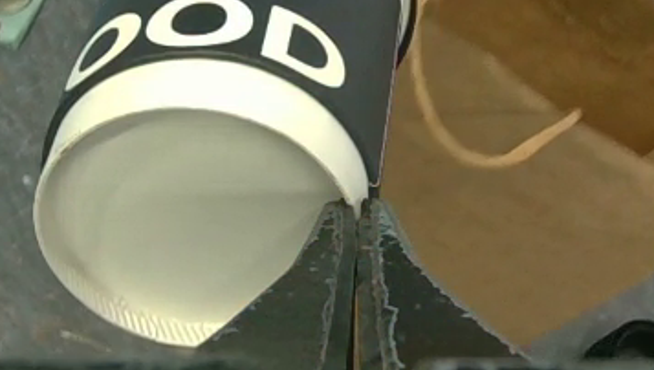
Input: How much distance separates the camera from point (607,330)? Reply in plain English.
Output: That's 68 cm.
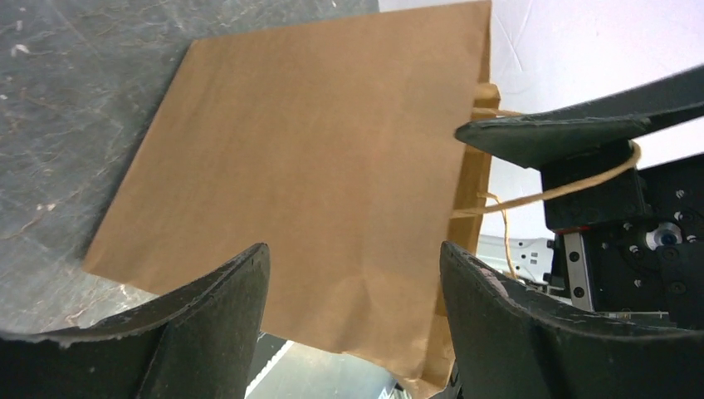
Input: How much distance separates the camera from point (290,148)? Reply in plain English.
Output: That's 26 cm.
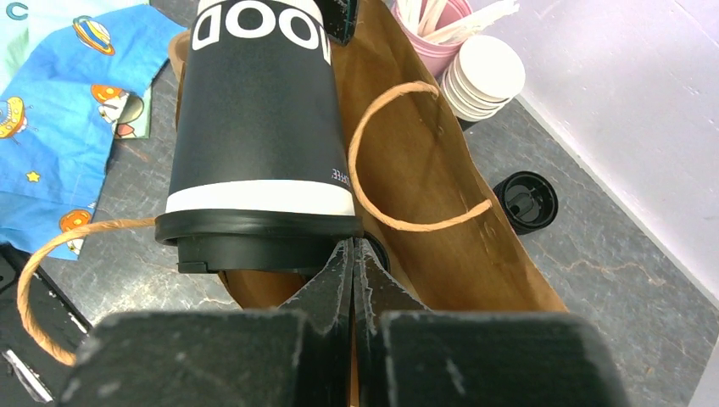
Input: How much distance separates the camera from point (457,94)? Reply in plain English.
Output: That's 47 cm.
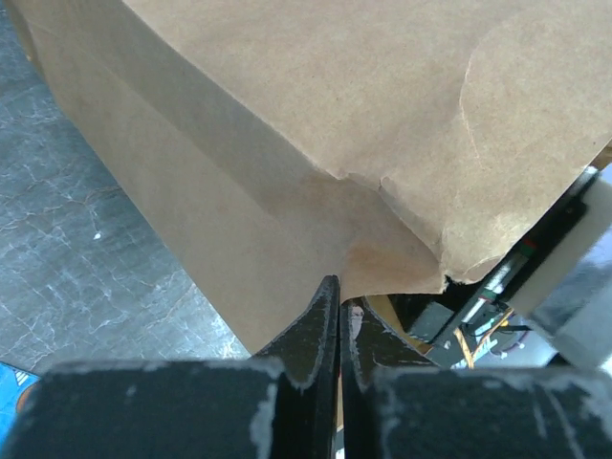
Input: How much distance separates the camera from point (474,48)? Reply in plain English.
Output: That's 13 cm.
